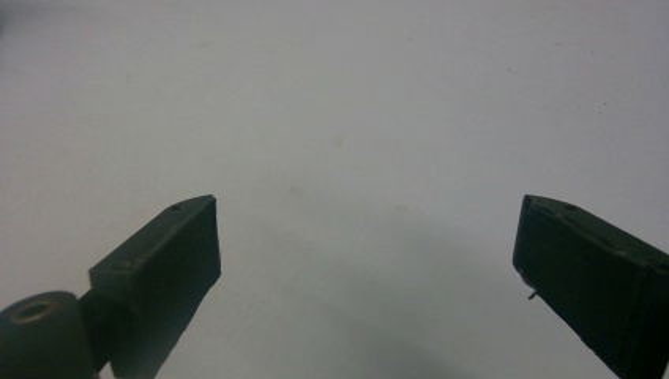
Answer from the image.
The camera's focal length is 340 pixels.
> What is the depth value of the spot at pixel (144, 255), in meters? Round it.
0.07 m
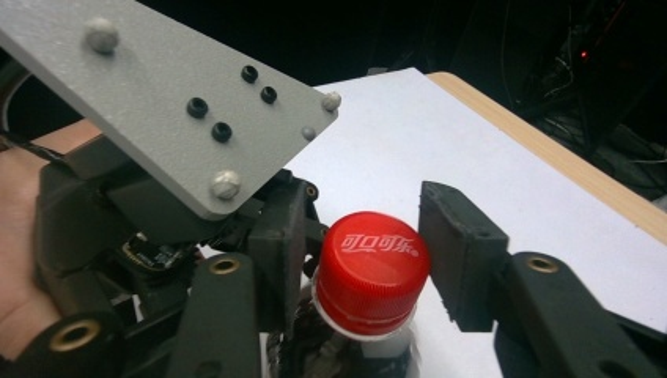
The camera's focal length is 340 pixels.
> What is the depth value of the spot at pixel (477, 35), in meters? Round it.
1.51 m
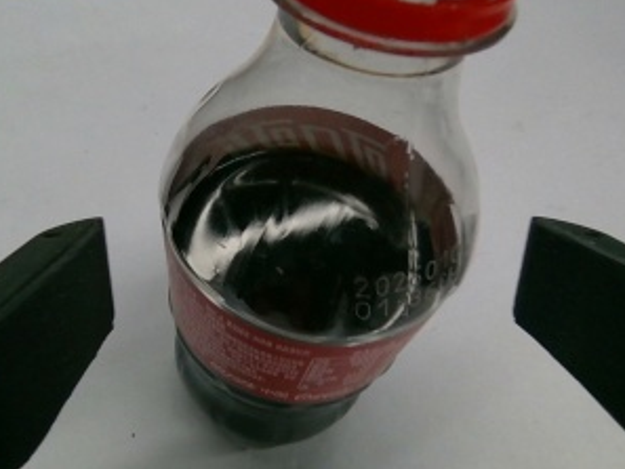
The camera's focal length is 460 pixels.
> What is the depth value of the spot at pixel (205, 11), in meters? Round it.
0.31 m
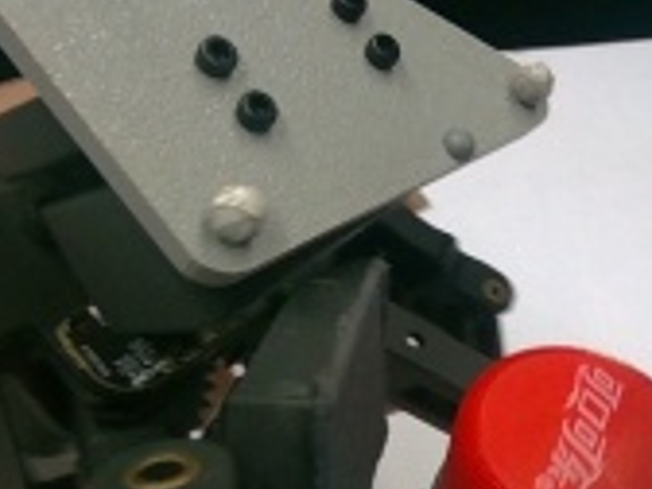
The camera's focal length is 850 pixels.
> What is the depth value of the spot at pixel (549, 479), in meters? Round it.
0.08 m
